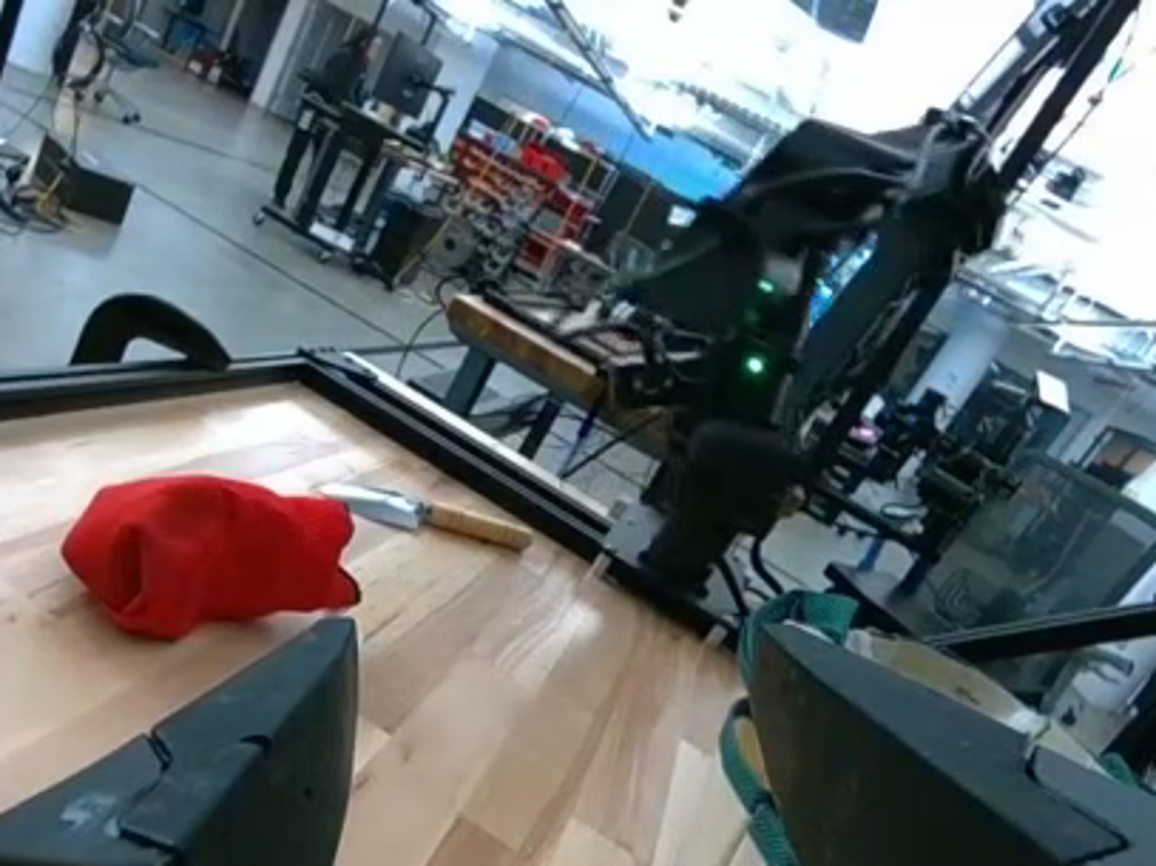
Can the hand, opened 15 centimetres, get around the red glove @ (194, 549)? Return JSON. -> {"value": true}
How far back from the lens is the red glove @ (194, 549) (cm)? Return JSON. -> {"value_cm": 38.3}
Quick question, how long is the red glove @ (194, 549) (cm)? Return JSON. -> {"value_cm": 12.5}
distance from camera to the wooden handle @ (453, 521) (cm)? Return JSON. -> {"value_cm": 65.5}
